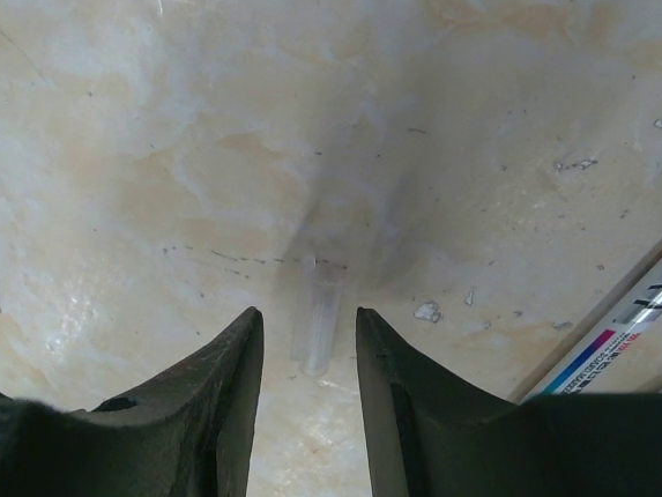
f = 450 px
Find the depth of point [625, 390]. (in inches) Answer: ~6.1in
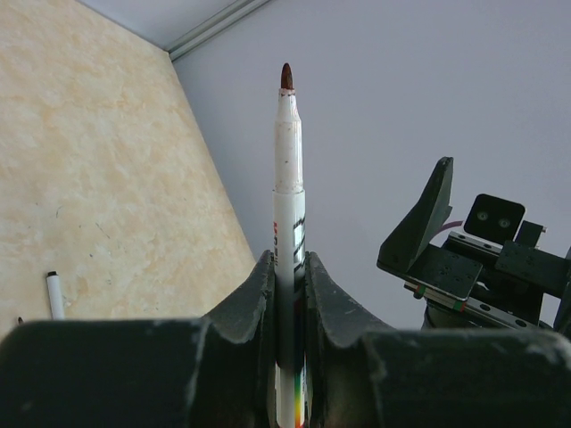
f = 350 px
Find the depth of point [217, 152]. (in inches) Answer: ~32.5in
